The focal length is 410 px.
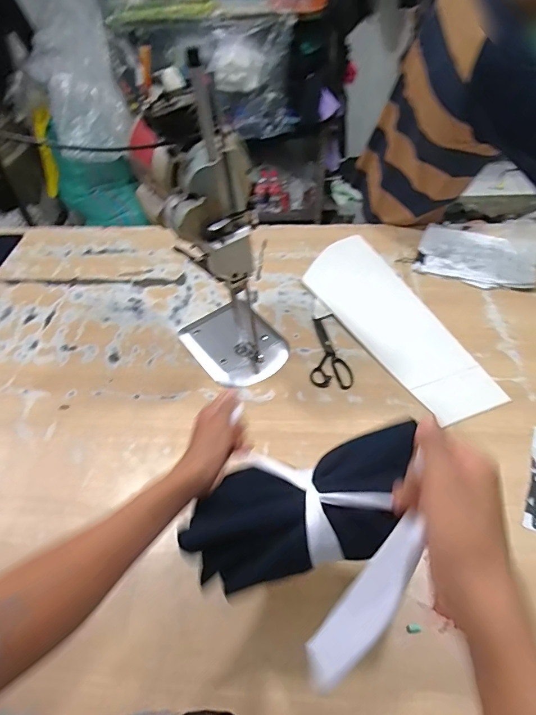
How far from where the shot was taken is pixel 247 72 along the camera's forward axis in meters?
1.702

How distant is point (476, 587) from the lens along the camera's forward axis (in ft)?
0.812

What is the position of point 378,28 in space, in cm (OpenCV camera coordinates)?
(45.4, -135.0, 168.7)

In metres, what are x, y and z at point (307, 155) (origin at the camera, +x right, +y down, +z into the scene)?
(0.193, -0.994, 2.025)

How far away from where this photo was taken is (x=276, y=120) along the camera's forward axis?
1.798 meters

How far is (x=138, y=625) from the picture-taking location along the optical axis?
2.000 feet

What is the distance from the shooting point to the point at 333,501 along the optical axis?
45.5 cm

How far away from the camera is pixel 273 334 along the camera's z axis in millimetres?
979

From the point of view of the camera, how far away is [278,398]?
0.871 meters

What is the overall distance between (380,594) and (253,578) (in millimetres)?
164

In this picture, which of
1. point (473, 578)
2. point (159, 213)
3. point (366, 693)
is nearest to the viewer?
point (473, 578)

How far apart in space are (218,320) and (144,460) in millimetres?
379

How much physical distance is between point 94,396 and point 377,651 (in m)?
0.716

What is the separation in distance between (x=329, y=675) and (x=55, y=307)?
1.039m

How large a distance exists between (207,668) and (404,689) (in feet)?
0.902

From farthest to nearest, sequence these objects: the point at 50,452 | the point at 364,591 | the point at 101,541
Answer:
the point at 50,452 > the point at 101,541 > the point at 364,591

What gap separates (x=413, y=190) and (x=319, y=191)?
3.598ft

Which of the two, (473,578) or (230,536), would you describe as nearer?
(473,578)

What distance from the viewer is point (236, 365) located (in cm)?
92.8

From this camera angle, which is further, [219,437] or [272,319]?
[272,319]

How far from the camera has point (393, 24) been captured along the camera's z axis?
1786 millimetres

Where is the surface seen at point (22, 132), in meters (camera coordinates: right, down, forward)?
(-1.294, -1.184, 2.164)

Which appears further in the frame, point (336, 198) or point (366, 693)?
point (336, 198)
